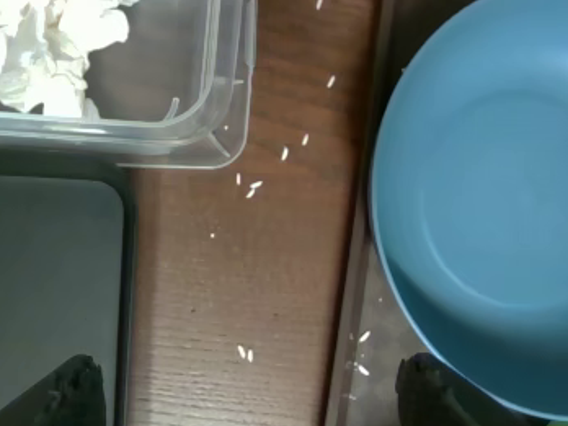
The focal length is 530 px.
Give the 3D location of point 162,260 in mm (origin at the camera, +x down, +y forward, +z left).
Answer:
(23, 262, 61)

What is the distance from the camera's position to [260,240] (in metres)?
0.271

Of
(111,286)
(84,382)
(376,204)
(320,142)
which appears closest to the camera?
(84,382)

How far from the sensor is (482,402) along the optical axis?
2.97 inches

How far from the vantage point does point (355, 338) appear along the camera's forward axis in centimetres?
27.7

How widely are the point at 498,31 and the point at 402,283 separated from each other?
0.135m

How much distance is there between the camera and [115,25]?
9.23 inches

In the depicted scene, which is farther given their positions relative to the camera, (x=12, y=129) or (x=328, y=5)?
(x=328, y=5)

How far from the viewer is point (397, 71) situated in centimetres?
28.3

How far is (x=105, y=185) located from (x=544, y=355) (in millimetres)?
237

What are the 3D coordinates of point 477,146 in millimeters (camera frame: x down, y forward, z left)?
(-36, 288, -102)

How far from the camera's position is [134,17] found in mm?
257

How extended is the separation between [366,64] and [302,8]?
0.146ft

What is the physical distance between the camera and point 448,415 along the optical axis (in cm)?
7.7

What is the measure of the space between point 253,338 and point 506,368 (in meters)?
0.123

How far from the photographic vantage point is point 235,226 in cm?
26.9

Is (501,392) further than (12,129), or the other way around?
(501,392)

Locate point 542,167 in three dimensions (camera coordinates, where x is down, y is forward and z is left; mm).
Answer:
(-25, 296, -139)

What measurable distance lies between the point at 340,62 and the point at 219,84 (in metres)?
0.130

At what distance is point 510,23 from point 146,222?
0.205 meters

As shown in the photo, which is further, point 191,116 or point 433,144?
point 433,144

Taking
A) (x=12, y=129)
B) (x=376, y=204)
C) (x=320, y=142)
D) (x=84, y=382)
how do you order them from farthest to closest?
(x=320, y=142) > (x=376, y=204) > (x=12, y=129) > (x=84, y=382)

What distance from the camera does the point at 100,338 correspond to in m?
0.252
